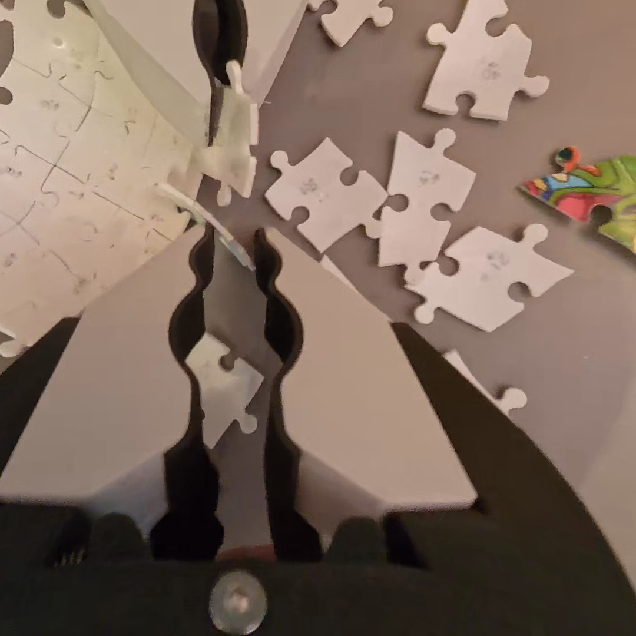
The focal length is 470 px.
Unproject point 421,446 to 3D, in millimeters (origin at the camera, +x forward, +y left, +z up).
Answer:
(76, -14, -18)

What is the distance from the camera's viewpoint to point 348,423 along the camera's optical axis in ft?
0.25

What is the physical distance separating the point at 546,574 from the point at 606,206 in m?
0.11

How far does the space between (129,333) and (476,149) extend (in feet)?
0.38

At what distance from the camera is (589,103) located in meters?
0.14

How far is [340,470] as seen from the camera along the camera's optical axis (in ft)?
0.23

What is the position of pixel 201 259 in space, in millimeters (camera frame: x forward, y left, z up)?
(116, 31, 15)

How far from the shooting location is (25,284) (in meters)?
0.14

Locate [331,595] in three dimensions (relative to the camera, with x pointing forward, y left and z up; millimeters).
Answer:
(54, 0, -29)

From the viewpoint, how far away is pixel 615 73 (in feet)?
0.47

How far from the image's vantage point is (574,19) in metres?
0.14

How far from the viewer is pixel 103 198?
15.0 cm

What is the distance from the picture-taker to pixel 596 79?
143mm

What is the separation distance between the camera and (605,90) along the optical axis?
14.3 cm
